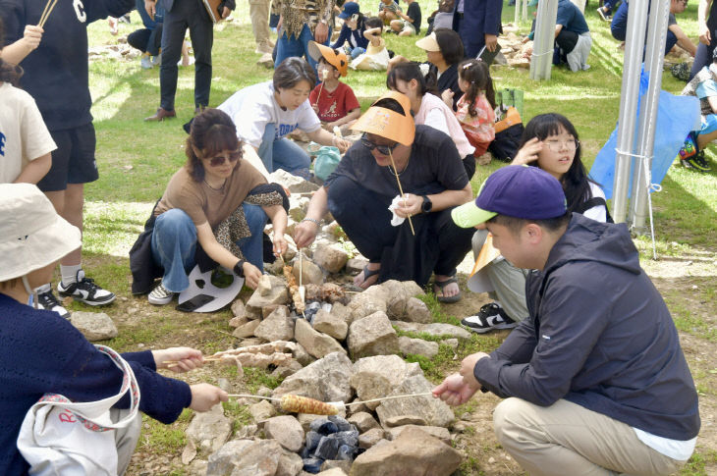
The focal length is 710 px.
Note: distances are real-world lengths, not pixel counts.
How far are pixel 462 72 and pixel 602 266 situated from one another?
443 cm

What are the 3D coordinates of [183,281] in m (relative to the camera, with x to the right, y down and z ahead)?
(-1.03, 0.26, 4.16)

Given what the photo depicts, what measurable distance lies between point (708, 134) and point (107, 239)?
214 inches

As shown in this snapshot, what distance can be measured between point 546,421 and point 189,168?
2475 millimetres

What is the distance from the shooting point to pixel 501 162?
6918 mm

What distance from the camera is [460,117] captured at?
262 inches

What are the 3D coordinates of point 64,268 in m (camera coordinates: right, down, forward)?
(-1.77, 0.18, 4.24)

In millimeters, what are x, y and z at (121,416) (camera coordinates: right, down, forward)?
(-764, 576, 2273)

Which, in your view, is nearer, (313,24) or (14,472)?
(14,472)

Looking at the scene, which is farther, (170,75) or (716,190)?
(170,75)

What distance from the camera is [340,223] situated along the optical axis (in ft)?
14.6

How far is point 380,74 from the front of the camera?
34.2 feet

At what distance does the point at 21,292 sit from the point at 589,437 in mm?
1848

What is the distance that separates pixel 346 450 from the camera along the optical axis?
9.29ft

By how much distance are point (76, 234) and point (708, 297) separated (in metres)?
3.76

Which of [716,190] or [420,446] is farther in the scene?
[716,190]

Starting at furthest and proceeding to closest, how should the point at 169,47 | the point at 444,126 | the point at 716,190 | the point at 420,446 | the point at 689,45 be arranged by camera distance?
the point at 689,45, the point at 169,47, the point at 716,190, the point at 444,126, the point at 420,446

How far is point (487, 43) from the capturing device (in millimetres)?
7719

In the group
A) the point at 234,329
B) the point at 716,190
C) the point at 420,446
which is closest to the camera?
the point at 420,446

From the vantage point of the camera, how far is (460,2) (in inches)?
322

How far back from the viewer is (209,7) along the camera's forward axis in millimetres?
7715

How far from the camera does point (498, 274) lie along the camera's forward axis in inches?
153

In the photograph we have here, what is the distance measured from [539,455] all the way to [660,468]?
39 cm
